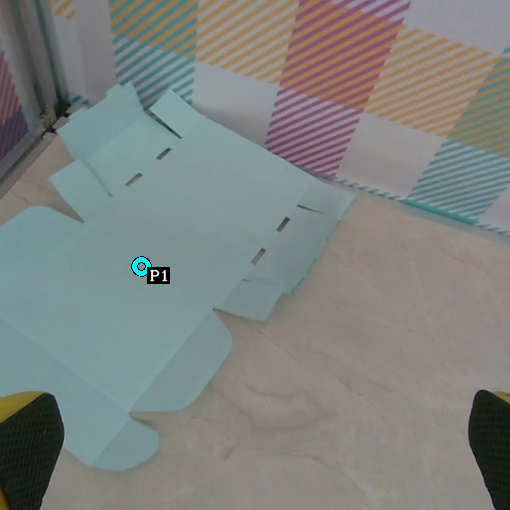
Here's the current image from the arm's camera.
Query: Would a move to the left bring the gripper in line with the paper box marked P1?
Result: yes
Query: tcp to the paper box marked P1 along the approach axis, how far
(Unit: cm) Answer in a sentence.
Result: Ignoring sideways offset, the paper box marked P1 is ahead of the fingertips along the approach axis by 25.2 cm.
